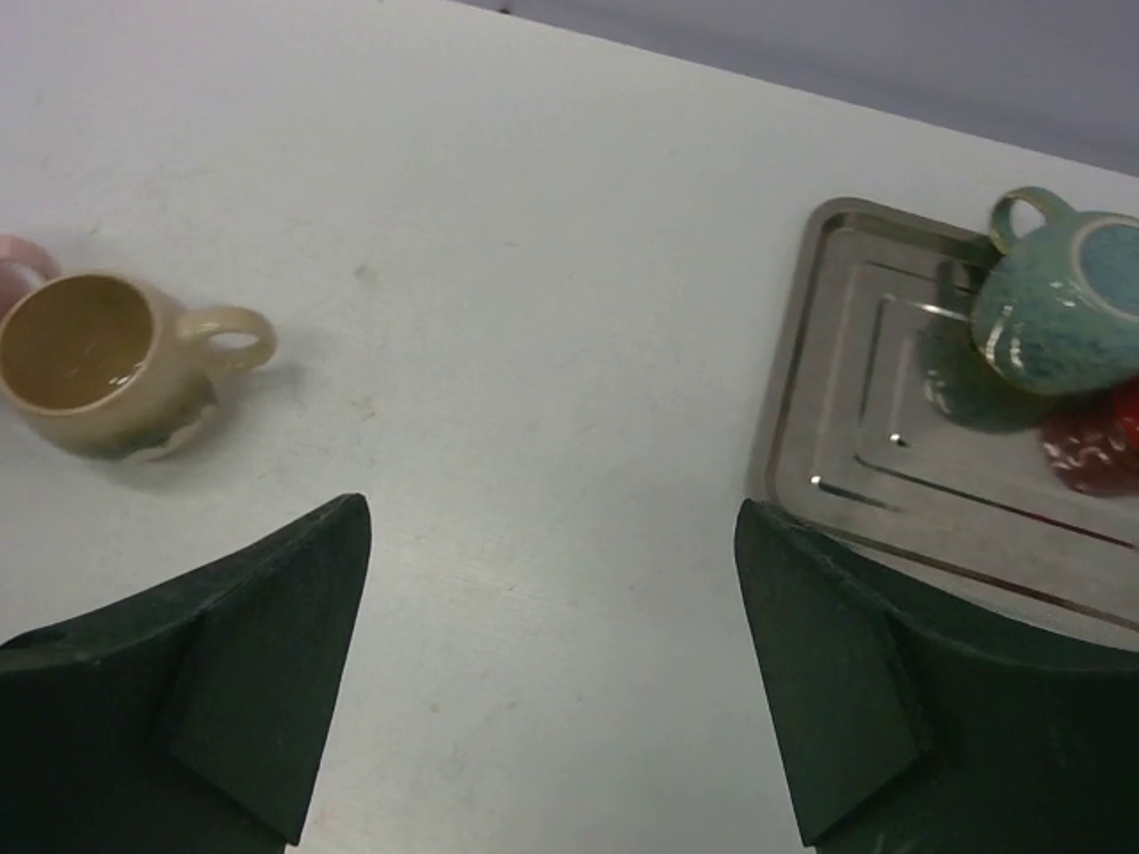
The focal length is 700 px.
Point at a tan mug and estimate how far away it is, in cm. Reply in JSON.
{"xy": [113, 369], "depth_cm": 42.4}
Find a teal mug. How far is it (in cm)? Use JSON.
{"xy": [1054, 319], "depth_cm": 40.4}
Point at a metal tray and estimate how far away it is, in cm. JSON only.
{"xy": [963, 507], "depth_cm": 43.6}
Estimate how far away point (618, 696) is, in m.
0.39
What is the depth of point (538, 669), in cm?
39.7
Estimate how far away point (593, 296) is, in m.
0.48
